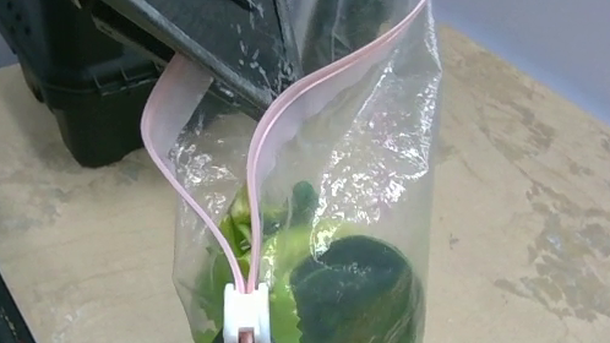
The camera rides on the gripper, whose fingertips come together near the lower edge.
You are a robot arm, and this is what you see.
With respect to the fingers, the bag seen at [303, 185] is located on the right.
The bag seen at [303, 185] is at a depth of 6.0 inches.
